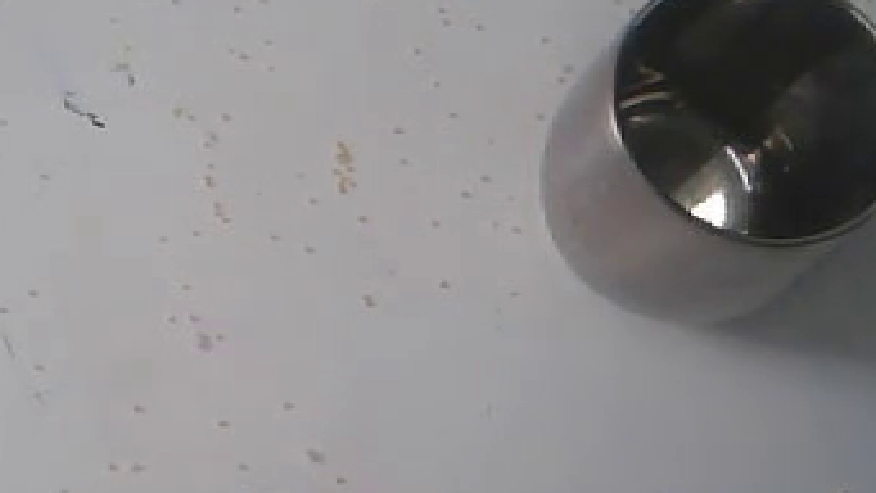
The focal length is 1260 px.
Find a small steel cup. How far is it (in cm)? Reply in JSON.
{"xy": [733, 137], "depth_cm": 33.6}
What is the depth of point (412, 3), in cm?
36.4
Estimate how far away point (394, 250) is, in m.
0.34
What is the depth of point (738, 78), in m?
0.32
